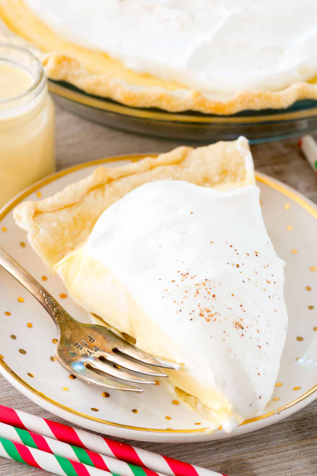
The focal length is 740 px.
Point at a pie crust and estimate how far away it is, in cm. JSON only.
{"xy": [112, 184], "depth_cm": 37.8}
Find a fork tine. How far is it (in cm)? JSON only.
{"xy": [99, 379], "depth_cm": 30.8}
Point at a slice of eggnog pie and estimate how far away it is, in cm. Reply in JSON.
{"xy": [176, 270], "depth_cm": 31.8}
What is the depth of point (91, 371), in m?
0.313
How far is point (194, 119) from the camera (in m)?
0.407
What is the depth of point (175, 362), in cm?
30.6
